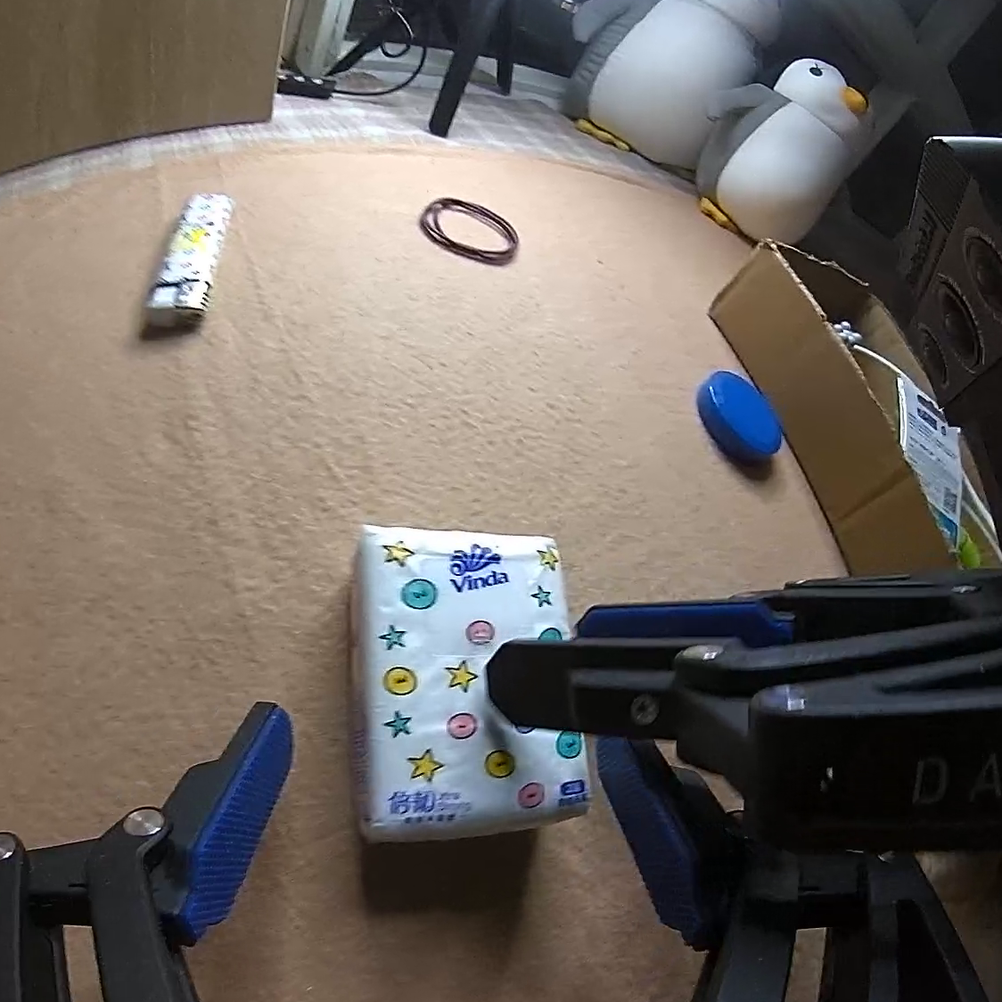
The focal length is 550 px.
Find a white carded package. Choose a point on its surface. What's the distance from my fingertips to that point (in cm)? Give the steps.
Where the fingertips would meet: at (442, 711), depth ≈ 13.1 cm
White carded package: at (443, 765), depth ≈ 11.5 cm
Forward = object depth - fingertip depth = 11.5 - 13.1 = -1.6 cm
Right of the fingertips ≈ 0.0 cm
Down from the fingertips ≈ 0.8 cm
Total distance = √(forward² + right² + down²) = √((-1.6)² + 0.0² + 0.8²) = 1.8 cm
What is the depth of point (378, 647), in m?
0.12
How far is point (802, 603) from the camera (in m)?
0.12
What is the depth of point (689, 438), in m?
0.23
